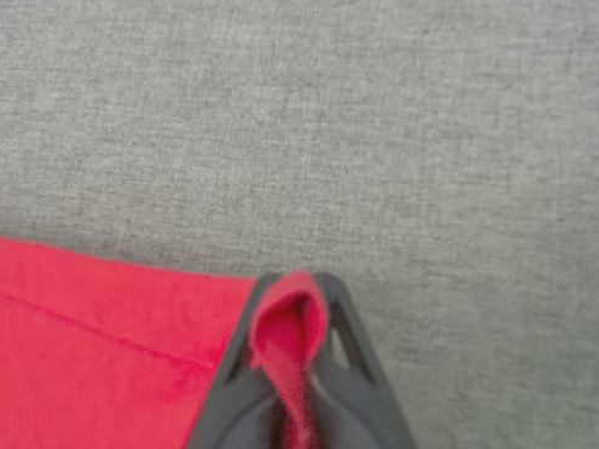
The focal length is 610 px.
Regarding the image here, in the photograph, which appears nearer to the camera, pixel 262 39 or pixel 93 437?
pixel 93 437

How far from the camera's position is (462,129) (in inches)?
6.17

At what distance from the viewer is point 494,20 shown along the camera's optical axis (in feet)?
0.54

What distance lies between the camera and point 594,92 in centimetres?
15.3

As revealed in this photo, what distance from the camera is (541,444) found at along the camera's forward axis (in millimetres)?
132

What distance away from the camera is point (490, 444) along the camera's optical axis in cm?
13.4

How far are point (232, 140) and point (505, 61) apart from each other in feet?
0.25

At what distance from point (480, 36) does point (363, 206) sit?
5.7 cm

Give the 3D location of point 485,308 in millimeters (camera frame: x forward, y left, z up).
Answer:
(142, -44, -20)

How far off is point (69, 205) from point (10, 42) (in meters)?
0.07

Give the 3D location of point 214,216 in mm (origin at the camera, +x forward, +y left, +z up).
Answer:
(163, 23, 2)

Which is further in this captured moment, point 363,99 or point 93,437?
point 363,99

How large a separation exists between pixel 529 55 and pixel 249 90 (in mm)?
76

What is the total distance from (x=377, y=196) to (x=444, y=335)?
3.9 centimetres

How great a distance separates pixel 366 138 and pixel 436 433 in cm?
7.7

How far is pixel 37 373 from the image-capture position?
147mm

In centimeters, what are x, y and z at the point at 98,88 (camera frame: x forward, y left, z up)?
(18.4, 6.1, 4.1)

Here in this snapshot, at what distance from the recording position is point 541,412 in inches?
5.27

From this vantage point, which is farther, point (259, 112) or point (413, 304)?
point (259, 112)

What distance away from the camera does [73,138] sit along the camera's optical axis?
0.590 ft

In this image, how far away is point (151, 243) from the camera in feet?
0.54
